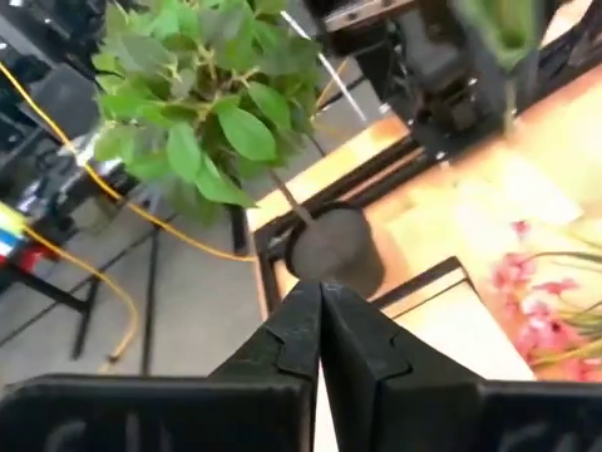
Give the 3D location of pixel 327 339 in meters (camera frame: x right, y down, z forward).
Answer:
(0.006, 0.025, 0.090)

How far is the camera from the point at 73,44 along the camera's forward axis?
297.2 centimetres

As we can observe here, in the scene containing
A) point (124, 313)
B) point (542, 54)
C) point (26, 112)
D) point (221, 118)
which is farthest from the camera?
point (26, 112)

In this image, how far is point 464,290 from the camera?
0.32 metres

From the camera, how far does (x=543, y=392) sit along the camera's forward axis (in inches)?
1.40

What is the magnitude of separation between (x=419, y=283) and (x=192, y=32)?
0.819 feet

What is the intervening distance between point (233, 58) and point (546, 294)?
382mm

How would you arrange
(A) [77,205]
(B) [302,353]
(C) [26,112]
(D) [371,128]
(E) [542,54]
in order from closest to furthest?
(B) [302,353] < (E) [542,54] < (D) [371,128] < (A) [77,205] < (C) [26,112]

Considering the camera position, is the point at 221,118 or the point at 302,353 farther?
the point at 221,118

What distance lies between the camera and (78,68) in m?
2.90

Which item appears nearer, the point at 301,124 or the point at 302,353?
the point at 302,353

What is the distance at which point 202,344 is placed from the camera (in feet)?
6.13

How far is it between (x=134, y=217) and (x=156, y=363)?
4.923 ft

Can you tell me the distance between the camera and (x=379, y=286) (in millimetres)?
546

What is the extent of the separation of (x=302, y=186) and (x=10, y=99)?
3463 mm

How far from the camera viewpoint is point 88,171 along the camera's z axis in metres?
1.78

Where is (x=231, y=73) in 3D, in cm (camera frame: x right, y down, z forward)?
(-4.8, -10.4, 27.5)

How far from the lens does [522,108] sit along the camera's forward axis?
58.8 cm

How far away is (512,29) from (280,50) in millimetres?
144

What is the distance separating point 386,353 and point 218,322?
1.93 meters

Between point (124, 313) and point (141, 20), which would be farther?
point (124, 313)

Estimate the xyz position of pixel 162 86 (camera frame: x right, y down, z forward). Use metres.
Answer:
(-0.095, -0.095, 0.270)

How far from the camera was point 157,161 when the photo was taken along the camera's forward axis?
28.1 cm
